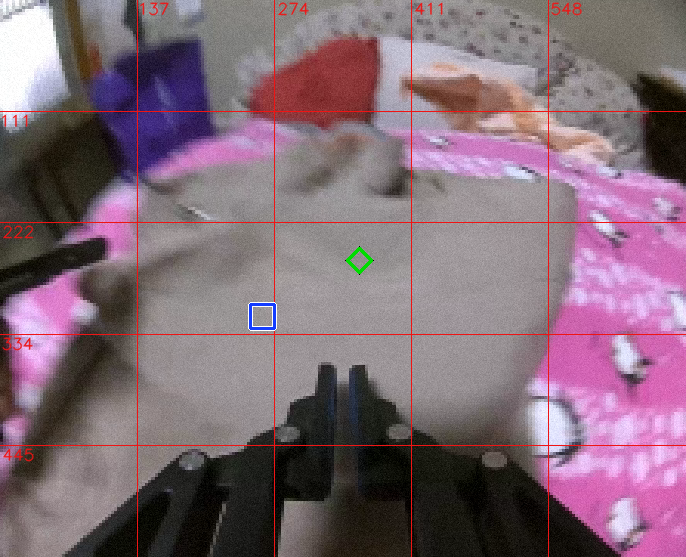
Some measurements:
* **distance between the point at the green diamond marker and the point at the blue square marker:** 7.4 centimetres
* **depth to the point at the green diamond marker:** 20.7 centimetres
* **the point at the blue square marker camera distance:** 19.3 centimetres
